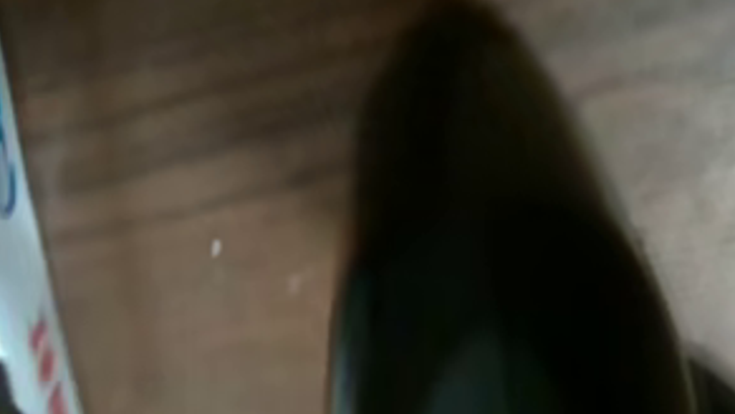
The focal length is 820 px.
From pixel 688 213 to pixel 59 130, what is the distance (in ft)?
0.35

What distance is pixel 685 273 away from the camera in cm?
14.5

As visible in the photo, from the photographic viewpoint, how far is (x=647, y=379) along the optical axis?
3.27 inches

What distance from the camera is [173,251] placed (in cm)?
14.8

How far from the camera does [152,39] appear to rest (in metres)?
0.13

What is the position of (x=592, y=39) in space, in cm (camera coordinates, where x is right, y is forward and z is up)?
(3.4, 12.5, 2.6)

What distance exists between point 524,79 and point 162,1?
0.190ft

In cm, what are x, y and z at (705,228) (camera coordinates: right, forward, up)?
(5.5, 14.1, -0.3)

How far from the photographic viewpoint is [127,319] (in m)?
0.16

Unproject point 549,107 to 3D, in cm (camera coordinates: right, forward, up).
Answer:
(2.8, 13.1, 1.6)

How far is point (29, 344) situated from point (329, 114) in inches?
2.57

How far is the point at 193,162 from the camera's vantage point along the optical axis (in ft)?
0.46

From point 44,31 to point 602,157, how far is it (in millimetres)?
93

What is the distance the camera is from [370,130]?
134 mm

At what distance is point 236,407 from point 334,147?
6.1 cm

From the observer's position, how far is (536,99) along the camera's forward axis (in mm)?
130

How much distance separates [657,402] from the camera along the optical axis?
0.08 meters
